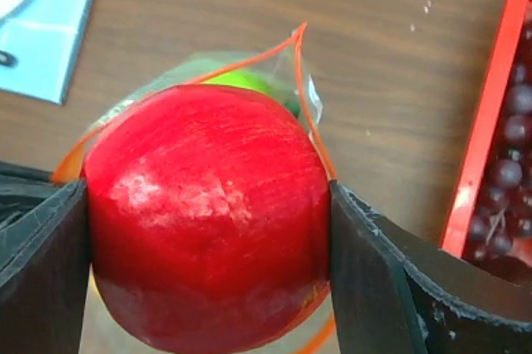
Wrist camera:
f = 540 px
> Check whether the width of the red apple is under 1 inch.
no
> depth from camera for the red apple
4.9 inches
